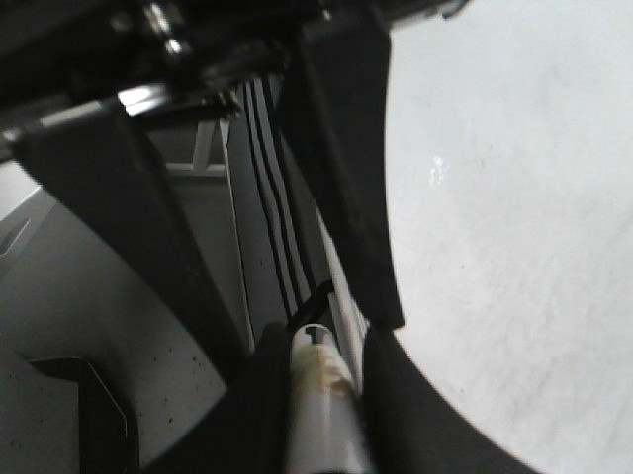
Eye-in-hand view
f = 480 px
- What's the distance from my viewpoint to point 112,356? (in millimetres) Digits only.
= 1082
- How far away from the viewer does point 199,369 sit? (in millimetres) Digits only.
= 1115
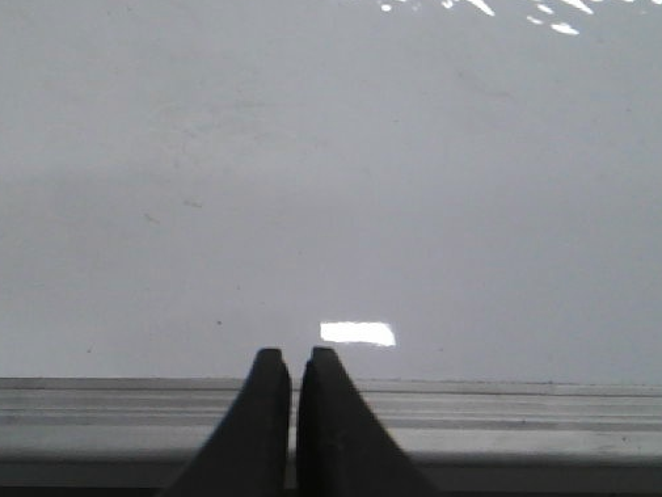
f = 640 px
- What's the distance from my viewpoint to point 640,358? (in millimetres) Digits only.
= 183
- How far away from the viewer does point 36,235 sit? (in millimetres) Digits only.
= 175
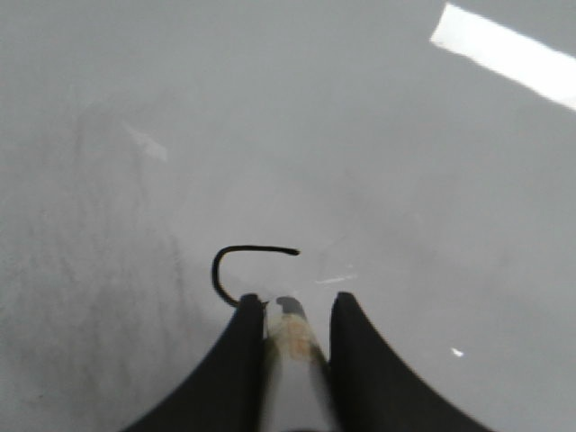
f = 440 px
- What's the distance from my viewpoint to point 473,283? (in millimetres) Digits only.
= 177
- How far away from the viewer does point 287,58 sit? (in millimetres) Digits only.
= 195
